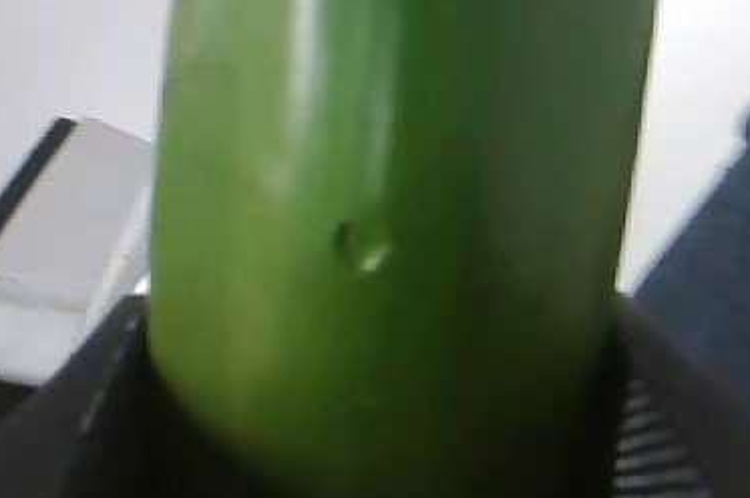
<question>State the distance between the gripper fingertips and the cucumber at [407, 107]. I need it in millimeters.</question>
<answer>53 millimeters, roughly.</answer>
